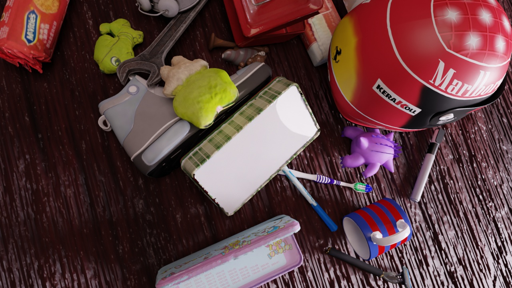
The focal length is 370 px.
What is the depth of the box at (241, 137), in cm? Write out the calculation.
Opposite edges: (200, 188), (303, 95)
True size across the view: about 21.0 cm
Size in pixels = sqrt((303 - 200)^2 + (188 - 95)^2) = 139 px
Distance = focal length * true size / size in pixels = 370 * 21.0 / 139 = 55.9 cm
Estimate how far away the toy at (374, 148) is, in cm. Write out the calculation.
Opposite edges: (342, 156), (398, 156)
True size across the view: about 9.2 cm
Size in pixels = 398 - 342 = 56 px
Distance = focal length * true size / size in pixels = 370 * 9.2 / 56 = 60.8 cm
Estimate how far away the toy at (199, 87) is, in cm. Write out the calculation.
Opposite edges: (161, 67), (213, 122)
True size across the view: about 10.5 cm
Size in pixels = sqrt((213 - 161)^2 + (122 - 67)^2) = 76 px
Distance = focal length * true size / size in pixels = 370 * 10.5 / 76 = 51.1 cm
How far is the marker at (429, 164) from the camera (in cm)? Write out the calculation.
Opposite edges: (441, 128), (413, 201)
True size across the view: about 13.7 cm
Size in pixels = sqrt((441 - 413)^2 + (201 - 128)^2) = 78 px
Distance = focal length * true size / size in pixels = 370 * 13.7 / 78 = 65.0 cm
